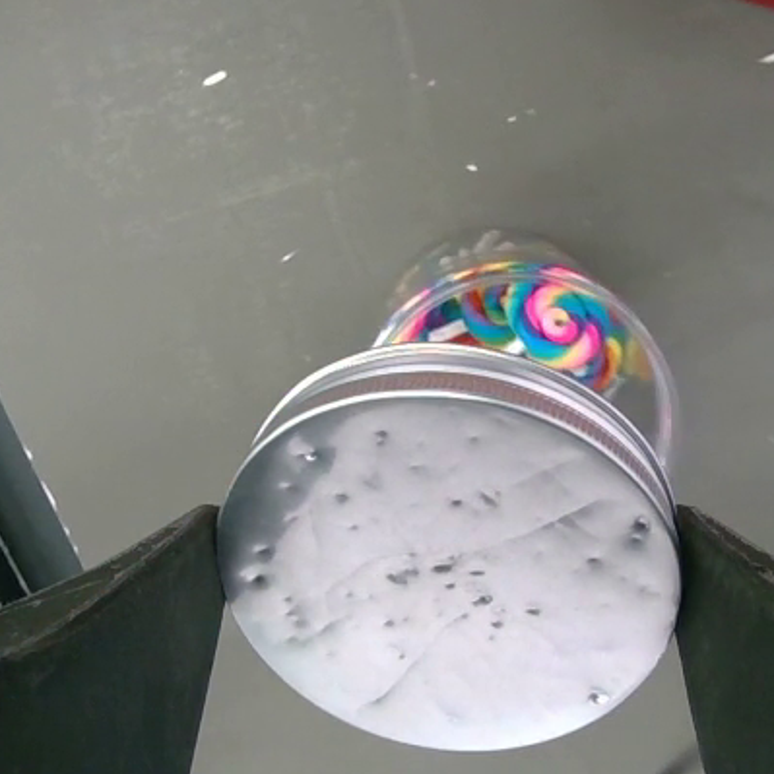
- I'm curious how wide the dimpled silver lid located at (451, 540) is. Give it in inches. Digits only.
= 3.0
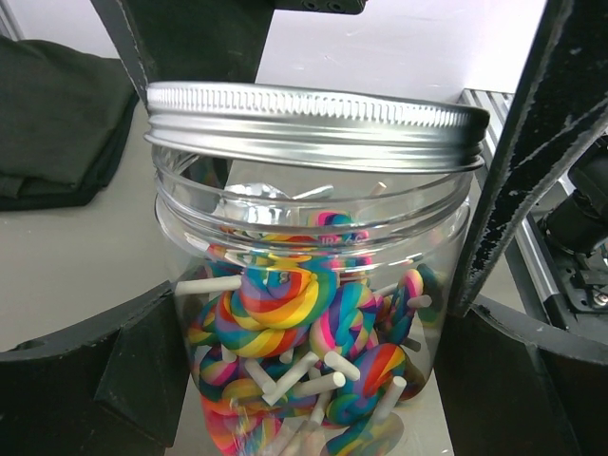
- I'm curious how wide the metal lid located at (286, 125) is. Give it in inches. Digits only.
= 0.5
